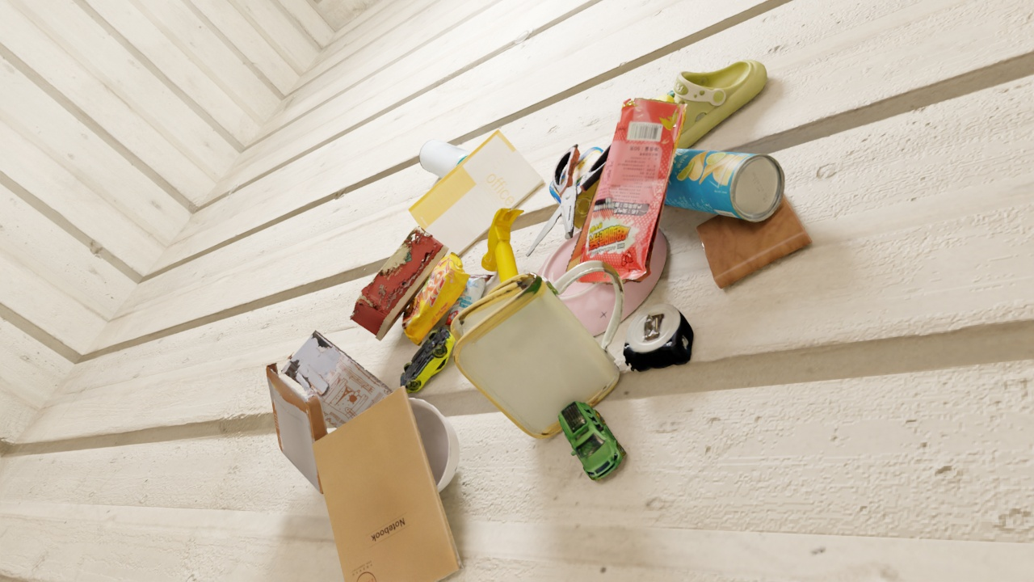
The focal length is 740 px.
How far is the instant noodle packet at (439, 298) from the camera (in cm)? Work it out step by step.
Endpoints: (461, 260), (408, 338)
Real size ≈ 13.6 cm
Apparent size = √((461 − 408)² + (338 − 260)²) = 94 px
Depth = focal length × real size ÷ apparent size = 740 × 13.6 ÷ 94 = 107.1 cm
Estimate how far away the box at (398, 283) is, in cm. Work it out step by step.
Endpoints: (431, 235), (363, 327)
Real size ≈ 17.4 cm
Apparent size = √((431 − 363)² + (327 − 235)²) = 114 px
Depth = focal length × real size ÷ apparent size = 740 × 17.4 ÷ 114 = 112.9 cm
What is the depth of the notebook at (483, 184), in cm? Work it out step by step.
Endpoints: (430, 234), (521, 155)
Real size ≈ 19.8 cm
Apparent size = √((521 − 430)² + (234 − 155)²) = 121 px
Depth = focal length × real size ÷ apparent size = 740 × 19.8 ÷ 121 = 121.1 cm
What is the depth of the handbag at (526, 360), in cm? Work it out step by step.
Endpoints: (536, 275), (538, 439)
Real size ≈ 16.6 cm
Apparent size = √((538 − 536)² + (439 − 275)²) = 164 px
Depth = focal length × real size ÷ apparent size = 740 × 16.6 ÷ 164 = 74.9 cm
